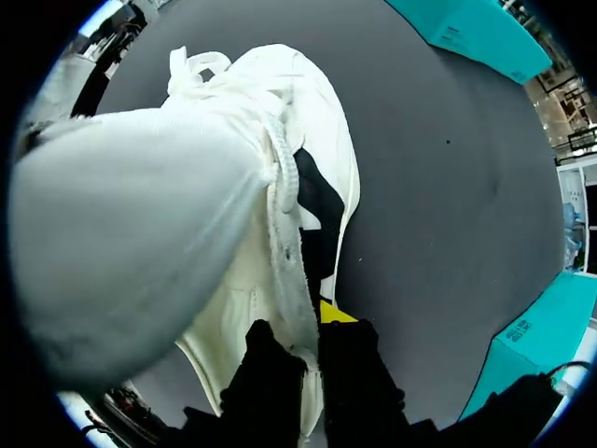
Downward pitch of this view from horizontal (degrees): 84°
